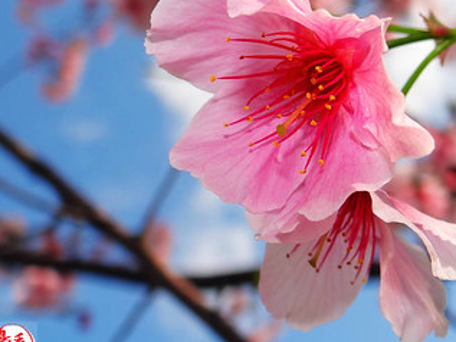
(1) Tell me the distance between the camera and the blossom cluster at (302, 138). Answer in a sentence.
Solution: The distance between the camera and the blossom cluster at (302, 138) comes out to 9.4 cm.
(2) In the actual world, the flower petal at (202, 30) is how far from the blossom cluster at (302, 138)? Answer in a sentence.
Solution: The direct distance between the flower petal at (202, 30) and the blossom cluster at (302, 138) works out to 1.5 cm.
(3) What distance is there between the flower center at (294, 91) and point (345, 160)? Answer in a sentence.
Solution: The real-world distance between the flower center at (294, 91) and point (345, 160) is approximately 1.6 cm.
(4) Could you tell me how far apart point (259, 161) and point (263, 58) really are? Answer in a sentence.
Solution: Measured in 3D, the distance from point (259, 161) to point (263, 58) is 1.2 cm.
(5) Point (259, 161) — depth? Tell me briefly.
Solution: Point (259, 161) has a depth from the camera of 9.0 cm.
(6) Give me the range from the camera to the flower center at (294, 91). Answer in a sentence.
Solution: From the lens, the flower center at (294, 91) is about 9.9 cm away.
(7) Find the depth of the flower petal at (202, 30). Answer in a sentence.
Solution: The flower petal at (202, 30) has a depth from the camera of 9.3 cm.
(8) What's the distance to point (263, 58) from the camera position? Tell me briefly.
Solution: Along the camera's viewing axis, point (263, 58) is 9.7 cm out.
